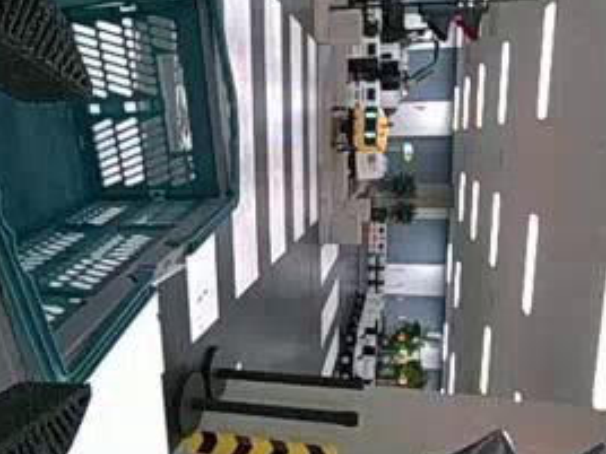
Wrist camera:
closer to viewer the surface at 168,364 vs the surface at 419,186	surface at 168,364
the surface at 213,446 observed depth (metres)	2.48
the surface at 360,48 distance to camera (metres)	8.72
the surface at 371,80 range from camera (metres)	8.76
more distant: the surface at 430,107 or the surface at 518,333	surface at 430,107
est. distance the surface at 518,333 to the surface at 419,186 (metres)	6.53
est. distance the surface at 168,364 to the surface at 360,48 (metres)	7.63
